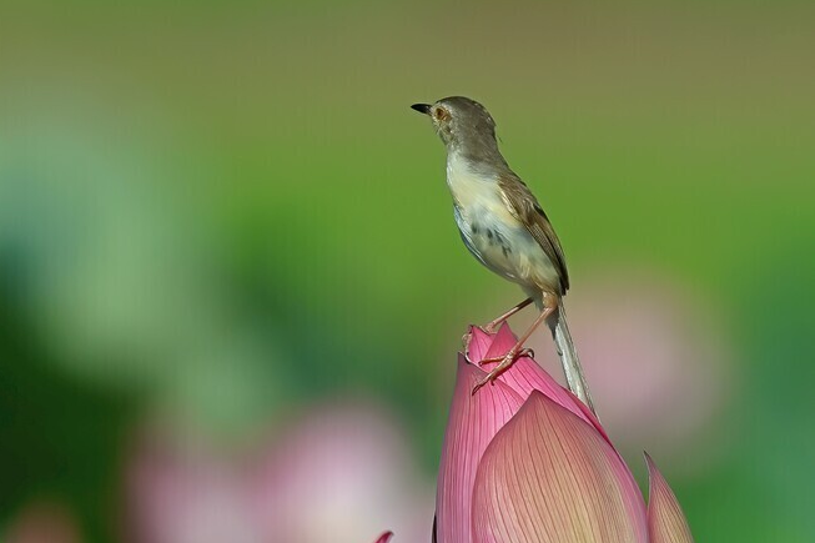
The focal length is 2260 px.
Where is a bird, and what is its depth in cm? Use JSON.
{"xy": [504, 227], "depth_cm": 71.6}
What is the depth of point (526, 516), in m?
0.58
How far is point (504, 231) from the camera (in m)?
0.72
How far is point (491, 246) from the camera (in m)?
0.72
